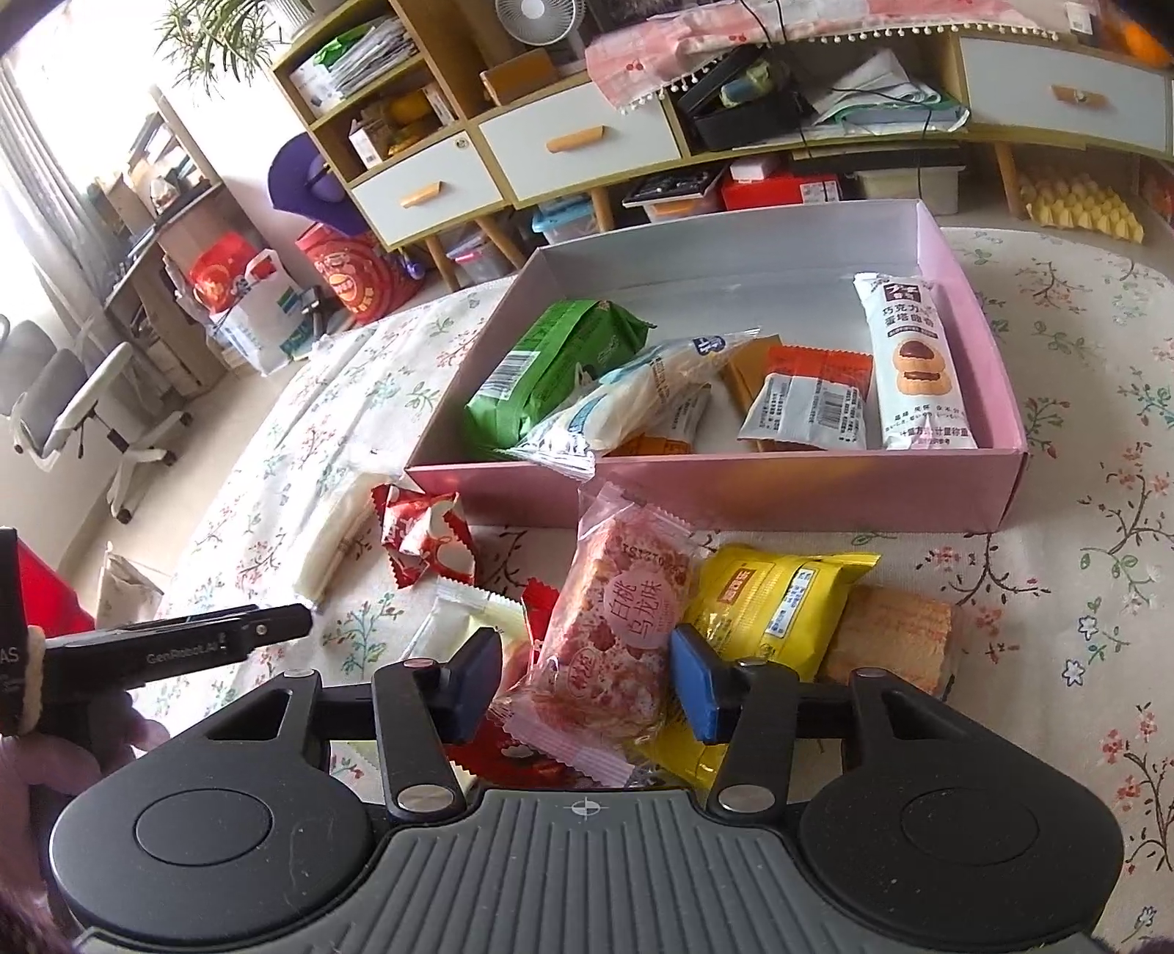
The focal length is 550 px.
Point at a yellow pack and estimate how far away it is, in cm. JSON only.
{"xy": [778, 593], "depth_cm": 15.8}
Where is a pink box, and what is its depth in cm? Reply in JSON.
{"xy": [735, 499], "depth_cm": 19.3}
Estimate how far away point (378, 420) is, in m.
0.371
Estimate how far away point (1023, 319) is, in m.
0.211
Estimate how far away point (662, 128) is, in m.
0.807
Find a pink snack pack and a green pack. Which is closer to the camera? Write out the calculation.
Pink snack pack: at (624, 632), depth: about 12.6 cm
Green pack: at (549, 368), depth: about 24.6 cm
Compare the depths: 12.6 < 24.6
Answer: pink snack pack
